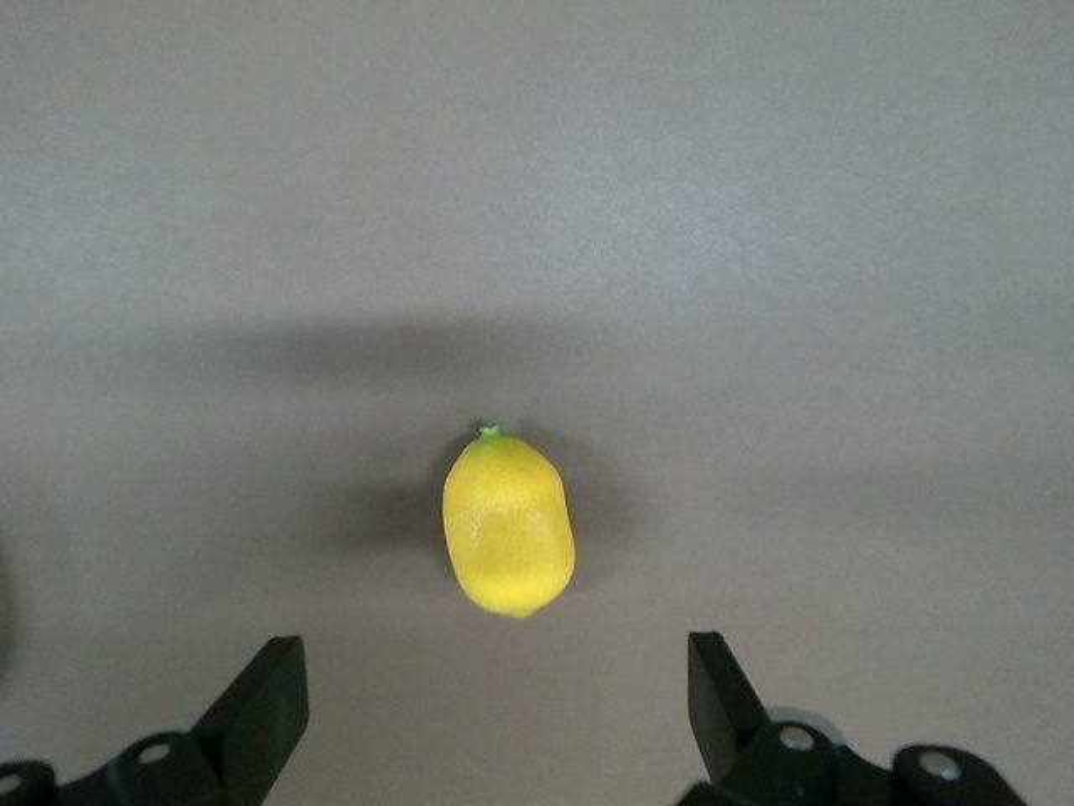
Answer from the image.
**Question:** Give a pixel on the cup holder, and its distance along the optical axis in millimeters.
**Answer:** No cup holder in this image.

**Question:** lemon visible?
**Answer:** Yes.

